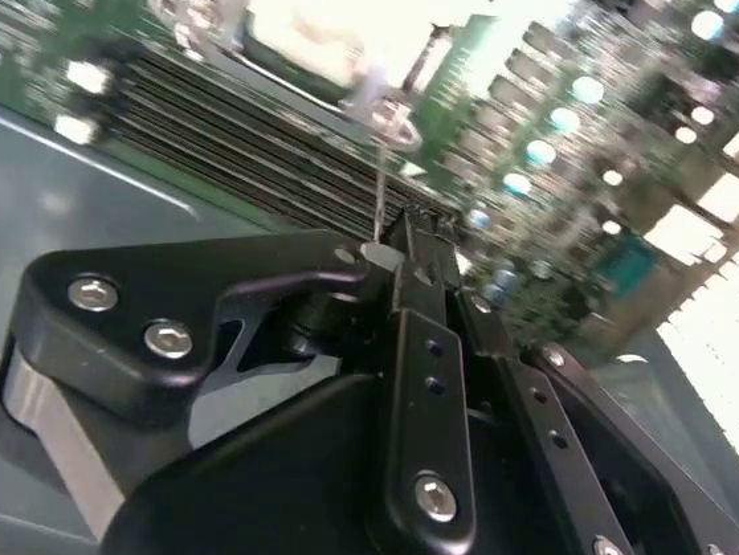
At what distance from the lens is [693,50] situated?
0.581 feet

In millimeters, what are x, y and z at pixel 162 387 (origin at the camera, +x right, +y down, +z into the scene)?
(-26, 14, 66)

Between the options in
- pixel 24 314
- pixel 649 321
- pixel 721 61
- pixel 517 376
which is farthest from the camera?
pixel 649 321

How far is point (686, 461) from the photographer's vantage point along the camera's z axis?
0.160 metres

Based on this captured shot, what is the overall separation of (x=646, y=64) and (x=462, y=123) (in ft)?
0.221

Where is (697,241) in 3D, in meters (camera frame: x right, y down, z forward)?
(0.119, -0.013, 0.186)

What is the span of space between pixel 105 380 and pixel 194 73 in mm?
151

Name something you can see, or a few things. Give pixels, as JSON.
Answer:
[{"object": "thin wire locking lever", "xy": [379, 191]}]

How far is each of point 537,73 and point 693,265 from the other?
94 millimetres

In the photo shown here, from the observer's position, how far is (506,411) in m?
0.090

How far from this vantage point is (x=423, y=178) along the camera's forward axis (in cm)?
20.8

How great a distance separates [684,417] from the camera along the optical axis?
17.4 centimetres

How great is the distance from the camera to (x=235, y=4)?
6.65 inches

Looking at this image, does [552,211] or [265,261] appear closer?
[265,261]

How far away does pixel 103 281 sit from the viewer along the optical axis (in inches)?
2.91

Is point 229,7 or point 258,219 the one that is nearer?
point 229,7

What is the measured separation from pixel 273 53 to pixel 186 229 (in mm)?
73

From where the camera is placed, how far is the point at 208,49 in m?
0.180
